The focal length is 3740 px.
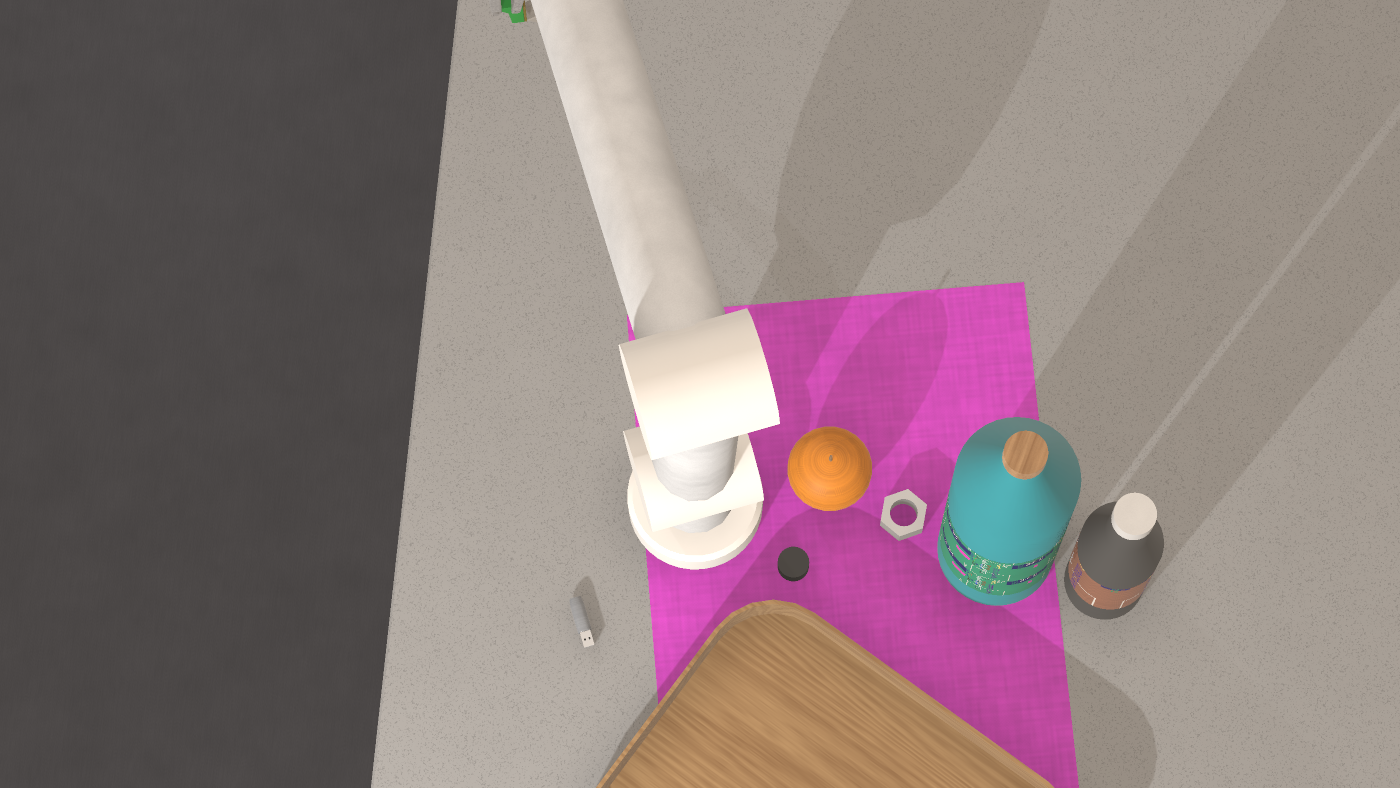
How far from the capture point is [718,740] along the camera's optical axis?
109.17 inches

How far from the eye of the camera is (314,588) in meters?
3.748

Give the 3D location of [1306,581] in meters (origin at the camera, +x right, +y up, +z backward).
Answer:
(0.455, -0.141, -2.801)

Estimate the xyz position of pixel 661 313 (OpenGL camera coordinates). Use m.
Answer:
(-0.024, 0.051, -2.355)

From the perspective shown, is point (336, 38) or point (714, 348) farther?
point (336, 38)

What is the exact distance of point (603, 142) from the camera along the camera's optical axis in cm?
243.2

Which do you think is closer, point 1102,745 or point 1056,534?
point 1056,534

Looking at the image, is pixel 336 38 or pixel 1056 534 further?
pixel 336 38

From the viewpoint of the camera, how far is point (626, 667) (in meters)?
2.791

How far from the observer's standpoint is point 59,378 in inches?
149.81

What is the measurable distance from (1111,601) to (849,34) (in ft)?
1.655

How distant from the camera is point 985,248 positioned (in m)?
2.868

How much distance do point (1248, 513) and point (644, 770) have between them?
494 millimetres

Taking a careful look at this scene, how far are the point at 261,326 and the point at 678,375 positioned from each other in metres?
1.560

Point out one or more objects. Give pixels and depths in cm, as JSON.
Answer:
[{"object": "nut", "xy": [907, 500], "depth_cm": 280.5}]

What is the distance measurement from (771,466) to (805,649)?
0.143 meters

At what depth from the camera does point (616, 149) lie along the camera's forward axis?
2.424 metres

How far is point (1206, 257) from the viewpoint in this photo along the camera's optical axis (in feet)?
9.397
